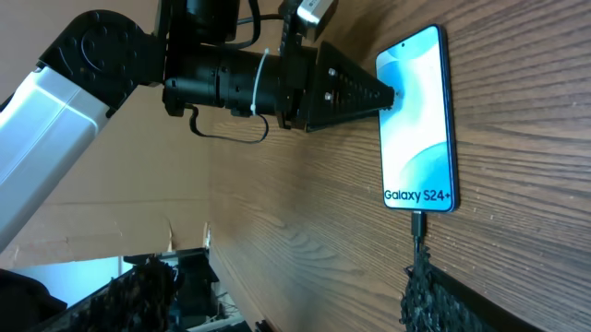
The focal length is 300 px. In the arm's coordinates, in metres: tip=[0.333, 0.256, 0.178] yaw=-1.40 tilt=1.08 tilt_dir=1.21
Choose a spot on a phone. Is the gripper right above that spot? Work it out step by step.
Phone: at (417, 142)
Going straight down, the gripper lands at: (541, 224)
Offset right in the image ≈ -0.087 m
Offset up in the image ≈ 0.062 m
Image right, in the arm's axes = (cos(yaw), sin(yaw)) = (cos(-1.40), sin(-1.40)) = (0.170, -0.985)
Image up, in the arm's axes = (-sin(yaw), cos(yaw)) = (0.985, 0.170)
Move = offset right × image right + offset up × image up = -0.087 × (0.170, -0.985) + 0.062 × (0.985, 0.170) = (0.046, 0.096) m
Goal = tip + move = (0.333, 0.256) + (0.046, 0.096) = (0.379, 0.352) m
Distance to move = √(0.046² + 0.096²) = 0.106 m
Lined up (within 0.02 m)? 0.106 ≥ 0.02, so no
